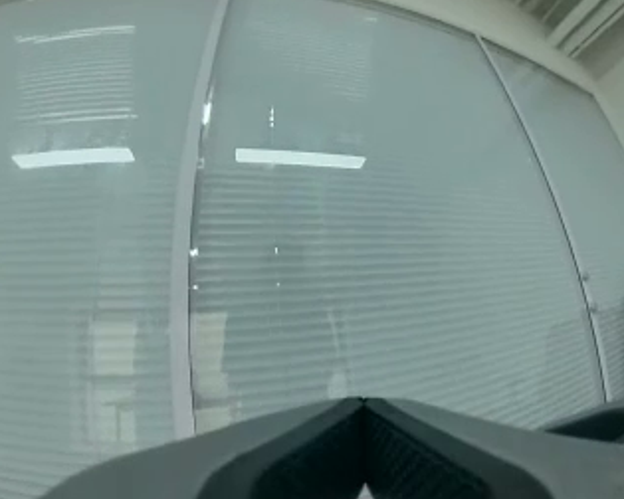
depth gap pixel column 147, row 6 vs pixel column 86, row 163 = 19.1 cm.
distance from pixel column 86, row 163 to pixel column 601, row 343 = 137.9 cm.
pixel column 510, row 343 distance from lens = 56.8 cm.
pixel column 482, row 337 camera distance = 56.0 cm.
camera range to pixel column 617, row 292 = 71.2 cm.
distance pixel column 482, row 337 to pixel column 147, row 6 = 127.6 cm.
